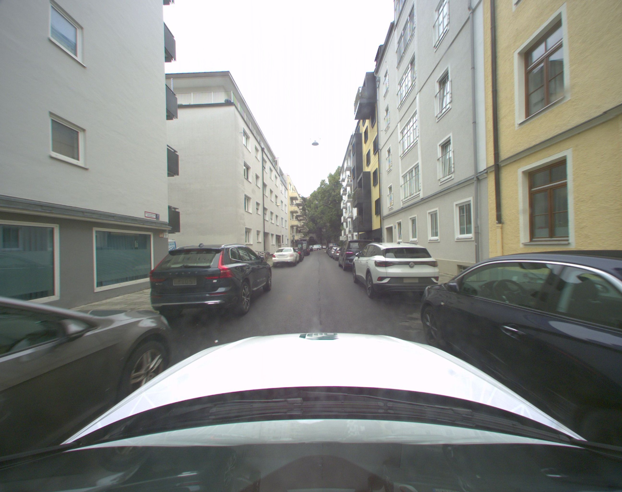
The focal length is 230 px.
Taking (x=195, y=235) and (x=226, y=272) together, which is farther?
(x=195, y=235)

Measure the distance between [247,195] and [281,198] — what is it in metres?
16.5

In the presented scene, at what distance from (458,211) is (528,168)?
3.29m

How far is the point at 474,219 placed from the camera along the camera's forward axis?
852 centimetres

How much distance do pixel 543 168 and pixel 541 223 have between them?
1.49m

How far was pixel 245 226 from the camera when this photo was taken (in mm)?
19772

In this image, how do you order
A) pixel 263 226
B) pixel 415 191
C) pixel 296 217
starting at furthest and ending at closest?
pixel 296 217 → pixel 263 226 → pixel 415 191

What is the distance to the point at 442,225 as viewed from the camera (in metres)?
10.7

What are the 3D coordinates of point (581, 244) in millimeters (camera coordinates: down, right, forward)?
(2, 5830, 5098)

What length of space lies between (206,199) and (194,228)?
2.37 meters

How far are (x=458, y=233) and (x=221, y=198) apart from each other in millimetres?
15754

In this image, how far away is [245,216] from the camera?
779 inches

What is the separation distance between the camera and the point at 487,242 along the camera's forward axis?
7.89m

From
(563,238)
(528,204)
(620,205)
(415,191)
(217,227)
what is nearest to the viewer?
(620,205)

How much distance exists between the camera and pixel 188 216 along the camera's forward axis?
58.6ft

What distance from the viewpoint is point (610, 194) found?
180 inches

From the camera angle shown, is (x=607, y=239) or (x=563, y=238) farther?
(x=563, y=238)

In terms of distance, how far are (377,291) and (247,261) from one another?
361cm

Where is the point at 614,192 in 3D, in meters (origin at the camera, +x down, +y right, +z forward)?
(-1.00, 5.80, 4.52)

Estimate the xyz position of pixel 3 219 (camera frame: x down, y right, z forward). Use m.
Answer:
(-0.48, -6.19, 4.61)

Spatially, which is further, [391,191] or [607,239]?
[391,191]

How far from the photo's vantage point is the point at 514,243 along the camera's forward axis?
684 cm

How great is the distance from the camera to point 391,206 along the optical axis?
58.7 feet
